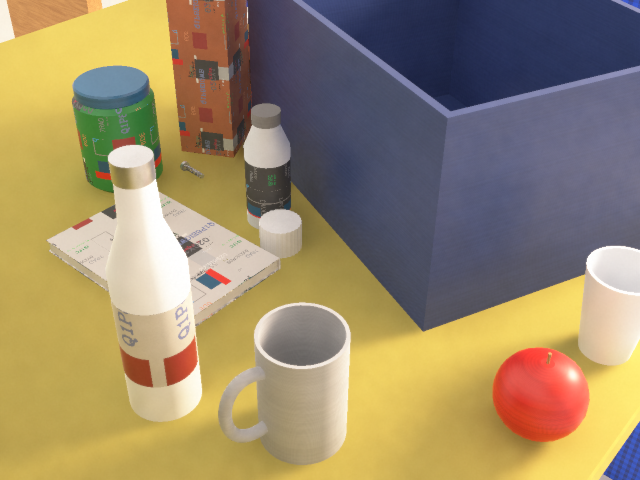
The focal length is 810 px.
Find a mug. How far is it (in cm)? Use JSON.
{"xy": [292, 392], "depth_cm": 58.0}
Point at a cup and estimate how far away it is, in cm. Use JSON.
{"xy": [610, 306], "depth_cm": 67.2}
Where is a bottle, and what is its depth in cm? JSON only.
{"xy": [150, 295], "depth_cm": 58.1}
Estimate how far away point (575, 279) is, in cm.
81.2
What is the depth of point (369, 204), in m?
0.780
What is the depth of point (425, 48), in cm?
107.2
